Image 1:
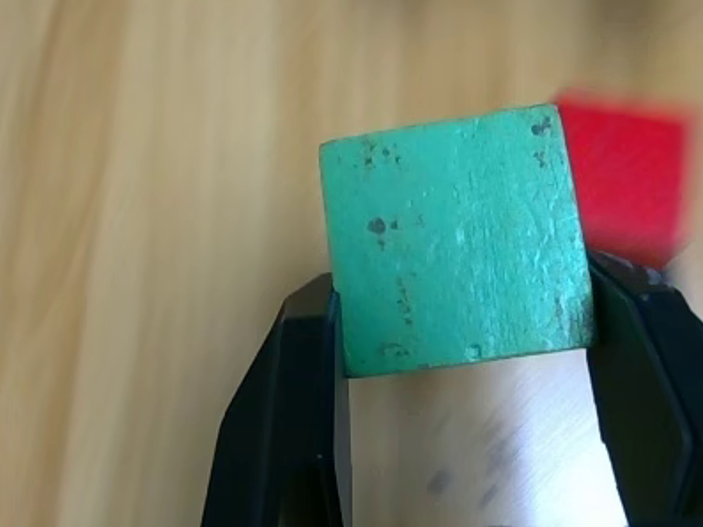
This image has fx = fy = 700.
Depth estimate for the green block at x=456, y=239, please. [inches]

4.6 inches.

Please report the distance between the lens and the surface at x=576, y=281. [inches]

4.5 inches.

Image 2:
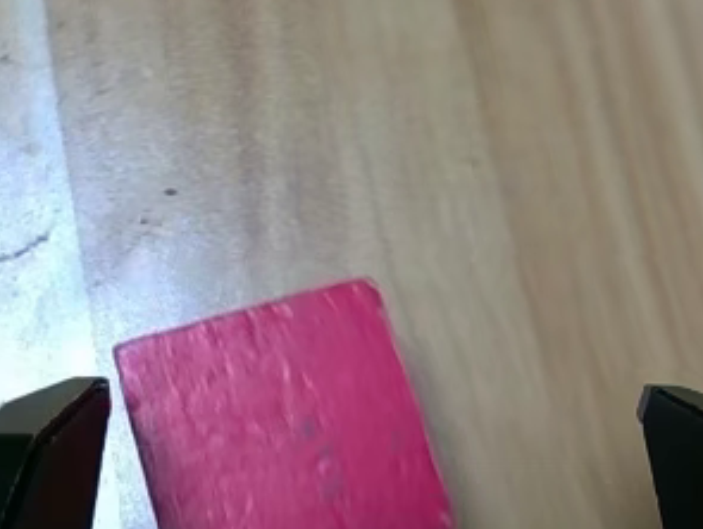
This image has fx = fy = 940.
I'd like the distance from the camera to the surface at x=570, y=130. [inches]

7.8 inches.

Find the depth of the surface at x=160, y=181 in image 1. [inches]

10.2 inches.

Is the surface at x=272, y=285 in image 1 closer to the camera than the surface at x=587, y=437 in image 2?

No.

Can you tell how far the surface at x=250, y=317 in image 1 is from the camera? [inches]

9.3 inches.

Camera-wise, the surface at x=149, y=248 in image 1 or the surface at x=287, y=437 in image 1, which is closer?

The surface at x=287, y=437 in image 1.

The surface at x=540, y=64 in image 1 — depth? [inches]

10.1 inches.

